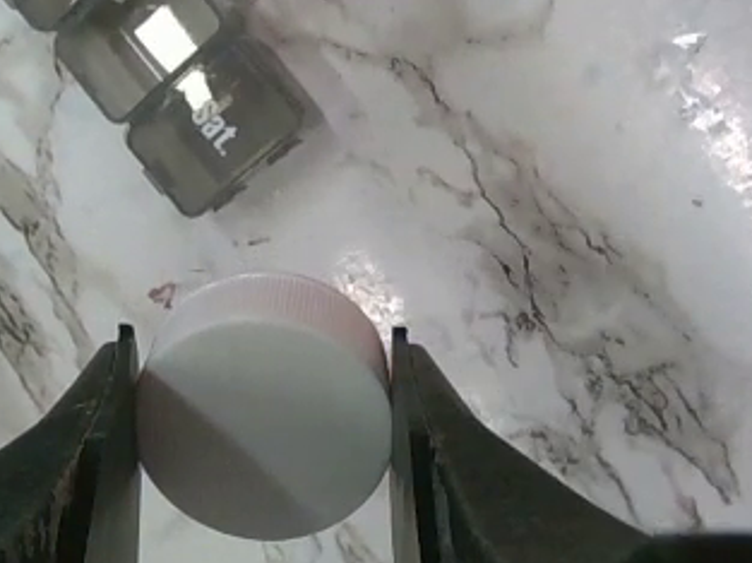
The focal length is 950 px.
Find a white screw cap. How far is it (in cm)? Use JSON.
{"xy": [263, 390], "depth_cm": 13.7}
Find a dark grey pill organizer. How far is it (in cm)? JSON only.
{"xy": [145, 8], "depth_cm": 21.9}
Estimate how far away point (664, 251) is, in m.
0.223
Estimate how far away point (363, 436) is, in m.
0.139
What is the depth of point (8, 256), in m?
0.266
